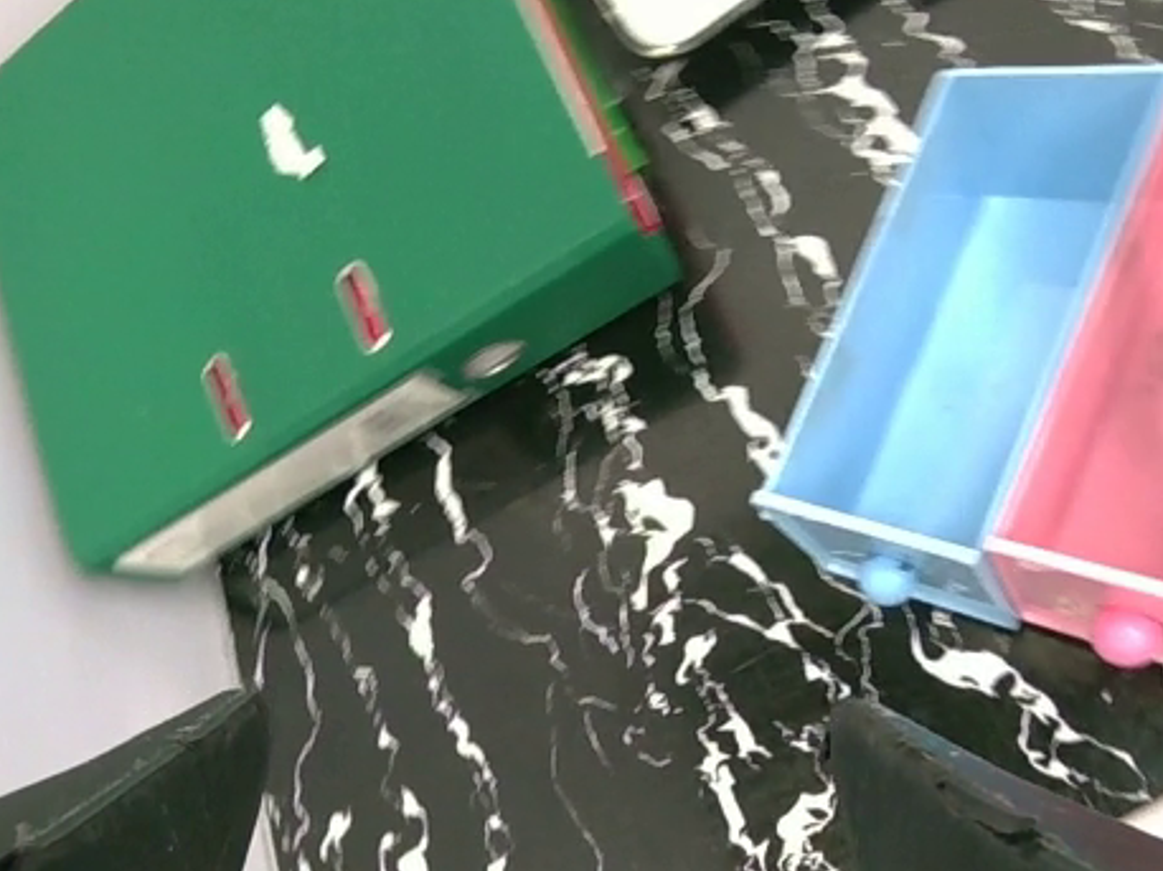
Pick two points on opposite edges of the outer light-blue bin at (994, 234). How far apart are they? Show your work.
Physical size ≈ 18.2 cm
Edge pixels: (873, 602), (1031, 69)
Size in the image = √((1031 − 873)² + (602 − 69)²) = 556 px
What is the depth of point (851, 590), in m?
0.38
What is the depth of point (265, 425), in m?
0.44
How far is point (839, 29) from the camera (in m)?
0.45
